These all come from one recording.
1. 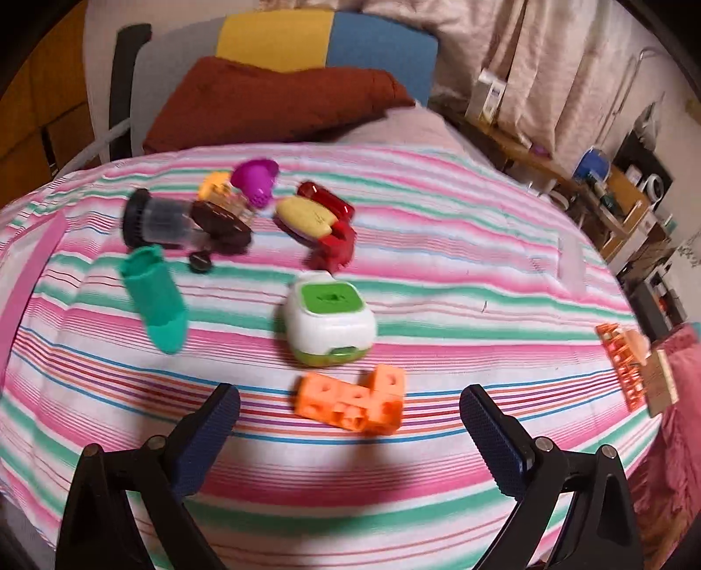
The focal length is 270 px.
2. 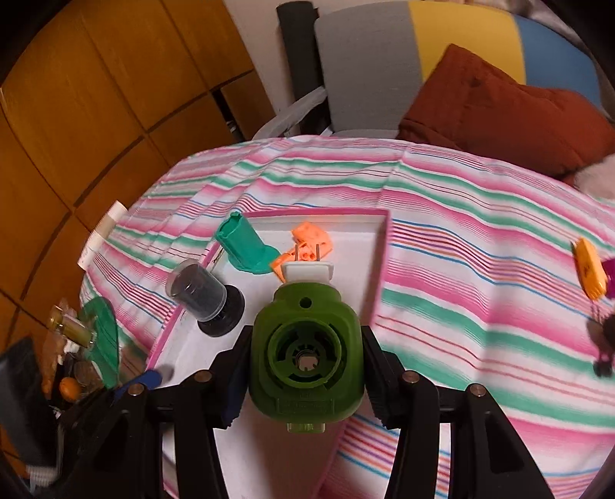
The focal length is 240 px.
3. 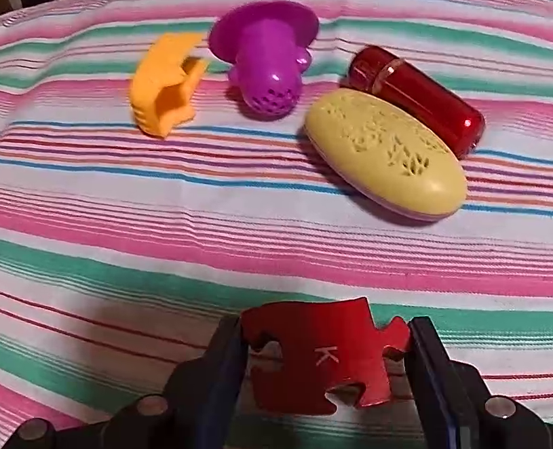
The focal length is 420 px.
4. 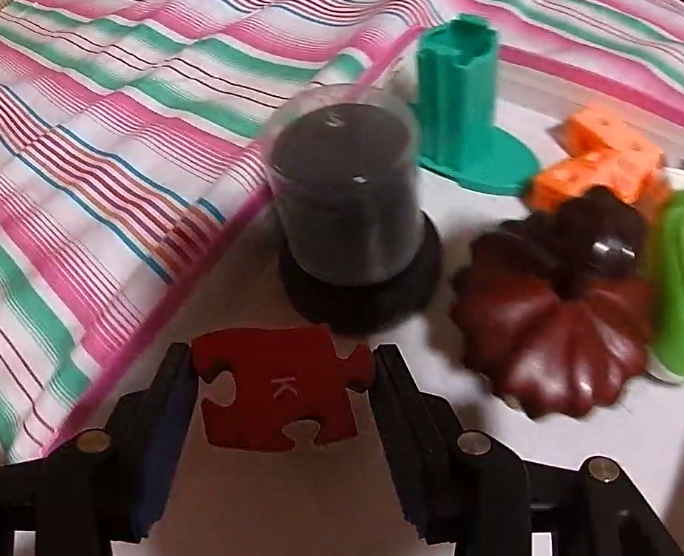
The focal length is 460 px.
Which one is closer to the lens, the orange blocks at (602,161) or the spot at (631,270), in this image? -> spot at (631,270)
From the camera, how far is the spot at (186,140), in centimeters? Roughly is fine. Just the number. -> 21
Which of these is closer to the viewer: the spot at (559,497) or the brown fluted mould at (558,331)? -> spot at (559,497)
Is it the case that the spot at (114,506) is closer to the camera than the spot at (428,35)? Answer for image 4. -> Yes
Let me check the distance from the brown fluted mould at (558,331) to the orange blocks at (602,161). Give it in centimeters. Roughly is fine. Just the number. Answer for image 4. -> 8
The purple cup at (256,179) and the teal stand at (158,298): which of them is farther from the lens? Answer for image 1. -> purple cup
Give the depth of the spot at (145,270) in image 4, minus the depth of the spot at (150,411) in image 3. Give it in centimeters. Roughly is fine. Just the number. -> 8
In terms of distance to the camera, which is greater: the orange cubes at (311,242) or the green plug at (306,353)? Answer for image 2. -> orange cubes
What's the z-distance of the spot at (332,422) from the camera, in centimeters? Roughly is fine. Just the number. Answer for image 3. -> 12
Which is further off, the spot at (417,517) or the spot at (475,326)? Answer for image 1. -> spot at (475,326)
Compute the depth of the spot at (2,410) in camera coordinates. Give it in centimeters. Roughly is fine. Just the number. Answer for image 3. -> 13
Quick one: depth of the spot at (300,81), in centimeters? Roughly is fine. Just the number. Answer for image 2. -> 80
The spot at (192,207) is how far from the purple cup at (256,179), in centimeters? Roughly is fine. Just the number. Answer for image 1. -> 10
